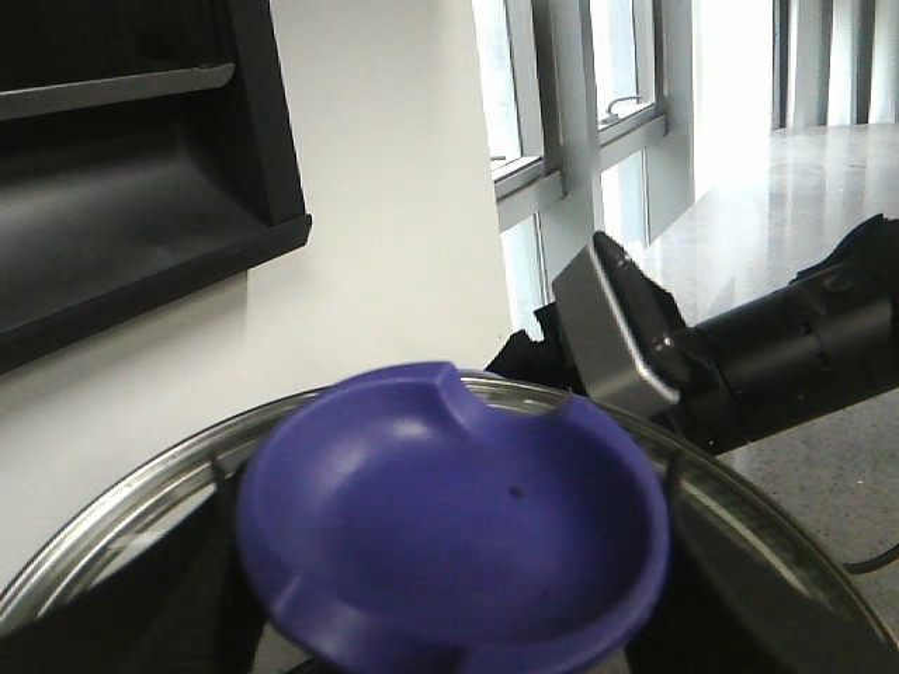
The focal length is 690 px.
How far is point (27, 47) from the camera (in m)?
0.371
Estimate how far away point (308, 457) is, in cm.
11.3
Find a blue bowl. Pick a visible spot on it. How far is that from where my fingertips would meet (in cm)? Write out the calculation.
Where the fingertips would meet: pixel (447, 505), depth ≈ 11.6 cm
Blue bowl: pixel (429, 530), depth ≈ 10.8 cm
Ahead = object depth − fingertip depth = 10.8 − 11.6 = -0.8 cm
Right of the fingertips ≈ -0.3 cm
Down from the fingertips ≈ 0.1 cm
Total distance = √(ahead² + right² + down²) = √((-0.8)² + (-0.3)² + 0.1²) = 0.9 cm
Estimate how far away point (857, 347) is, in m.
0.278
